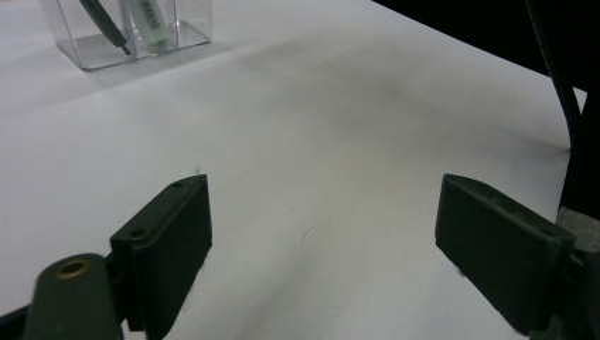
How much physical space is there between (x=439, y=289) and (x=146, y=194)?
0.179 metres

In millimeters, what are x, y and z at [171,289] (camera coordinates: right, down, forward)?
(-30, 28, 71)

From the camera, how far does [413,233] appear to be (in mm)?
200

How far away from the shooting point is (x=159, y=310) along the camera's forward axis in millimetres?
66

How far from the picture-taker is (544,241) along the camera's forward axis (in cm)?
6.5

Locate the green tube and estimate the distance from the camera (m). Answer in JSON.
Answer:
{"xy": [149, 21], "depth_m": 0.259}

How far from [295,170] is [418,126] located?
142mm

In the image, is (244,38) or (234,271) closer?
(234,271)

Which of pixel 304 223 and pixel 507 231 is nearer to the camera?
pixel 507 231

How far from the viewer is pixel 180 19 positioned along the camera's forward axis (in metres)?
0.279

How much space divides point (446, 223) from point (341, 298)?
8.7 cm

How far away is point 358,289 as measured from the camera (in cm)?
16.6

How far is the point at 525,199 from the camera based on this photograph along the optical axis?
0.812 feet

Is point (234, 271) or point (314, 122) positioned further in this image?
point (314, 122)

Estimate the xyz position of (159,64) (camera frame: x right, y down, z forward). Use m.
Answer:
(-0.128, -0.096, 0.277)

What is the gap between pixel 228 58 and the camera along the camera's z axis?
308 millimetres

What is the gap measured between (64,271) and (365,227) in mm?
163

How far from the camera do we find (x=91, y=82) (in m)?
0.241
